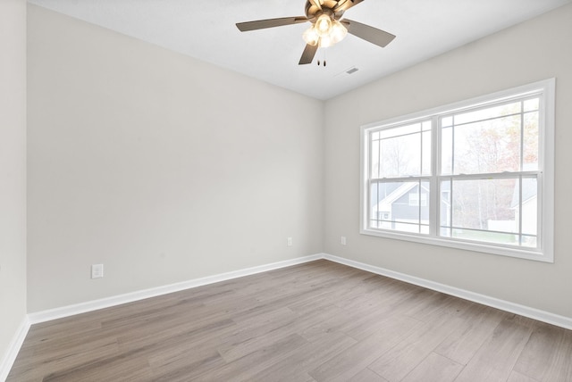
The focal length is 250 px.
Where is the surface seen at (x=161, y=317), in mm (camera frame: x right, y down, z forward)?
(-1176, 1193, 2348)

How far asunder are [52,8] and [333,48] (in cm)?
276

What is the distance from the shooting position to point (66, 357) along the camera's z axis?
1.76 meters

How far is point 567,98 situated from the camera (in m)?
2.20

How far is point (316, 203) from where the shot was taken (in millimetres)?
4457

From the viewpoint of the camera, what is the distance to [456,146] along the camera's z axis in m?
2.98

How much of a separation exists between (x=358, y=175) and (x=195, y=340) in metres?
3.11

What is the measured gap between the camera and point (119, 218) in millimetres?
2607

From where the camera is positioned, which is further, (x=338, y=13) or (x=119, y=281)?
(x=119, y=281)

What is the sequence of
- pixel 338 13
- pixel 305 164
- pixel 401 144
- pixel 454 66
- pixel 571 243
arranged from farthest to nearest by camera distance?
1. pixel 305 164
2. pixel 401 144
3. pixel 454 66
4. pixel 571 243
5. pixel 338 13

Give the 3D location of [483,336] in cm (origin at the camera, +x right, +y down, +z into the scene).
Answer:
(161, 120, 204)

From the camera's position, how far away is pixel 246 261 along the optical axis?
11.6 feet

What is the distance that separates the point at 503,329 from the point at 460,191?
1.44 m

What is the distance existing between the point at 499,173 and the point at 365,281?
77.0 inches

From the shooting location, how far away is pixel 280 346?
190cm

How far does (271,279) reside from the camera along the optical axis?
3355 mm

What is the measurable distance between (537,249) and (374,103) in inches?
99.8

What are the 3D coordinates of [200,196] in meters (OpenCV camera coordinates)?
(-1.08, 0.07, 3.14)

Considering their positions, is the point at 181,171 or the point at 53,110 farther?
the point at 181,171

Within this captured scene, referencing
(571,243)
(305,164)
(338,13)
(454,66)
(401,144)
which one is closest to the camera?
(338,13)

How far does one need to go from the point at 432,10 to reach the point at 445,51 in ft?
2.79

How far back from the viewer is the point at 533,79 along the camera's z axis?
237cm

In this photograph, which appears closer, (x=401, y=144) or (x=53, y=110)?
(x=53, y=110)
